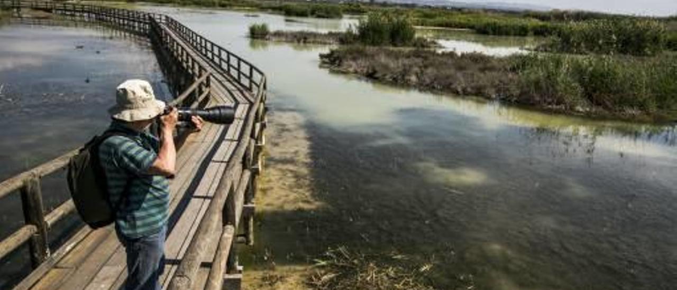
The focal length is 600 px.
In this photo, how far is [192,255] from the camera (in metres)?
3.79

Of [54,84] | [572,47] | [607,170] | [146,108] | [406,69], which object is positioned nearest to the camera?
[146,108]

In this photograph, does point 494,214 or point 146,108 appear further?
point 494,214

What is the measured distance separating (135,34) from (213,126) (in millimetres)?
36626

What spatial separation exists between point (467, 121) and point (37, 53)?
23.3 meters

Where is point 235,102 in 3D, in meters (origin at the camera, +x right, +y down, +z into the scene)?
(-2.71, -1.12, 15.73)

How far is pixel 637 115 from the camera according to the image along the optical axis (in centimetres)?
2095

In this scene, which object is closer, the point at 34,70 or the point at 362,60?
the point at 34,70

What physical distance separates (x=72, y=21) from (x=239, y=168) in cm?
5365

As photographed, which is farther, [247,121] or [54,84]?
[54,84]

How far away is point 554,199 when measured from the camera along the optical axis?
11906mm

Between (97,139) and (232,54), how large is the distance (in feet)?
55.5

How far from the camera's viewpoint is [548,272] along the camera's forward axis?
8766mm

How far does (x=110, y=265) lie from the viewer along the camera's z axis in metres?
5.90

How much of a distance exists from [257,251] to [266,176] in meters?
3.76

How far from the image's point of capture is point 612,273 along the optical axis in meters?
8.85

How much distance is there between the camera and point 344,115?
19250mm

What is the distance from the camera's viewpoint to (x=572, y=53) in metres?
37.8

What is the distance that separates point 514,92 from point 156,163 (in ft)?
70.6

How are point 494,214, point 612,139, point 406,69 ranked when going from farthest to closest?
point 406,69 > point 612,139 > point 494,214

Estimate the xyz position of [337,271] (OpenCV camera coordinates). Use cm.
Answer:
(-2, 176, 831)

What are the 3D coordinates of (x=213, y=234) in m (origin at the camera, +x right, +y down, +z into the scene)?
(-0.94, 0.67, 4.50)

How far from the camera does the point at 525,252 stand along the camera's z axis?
945cm
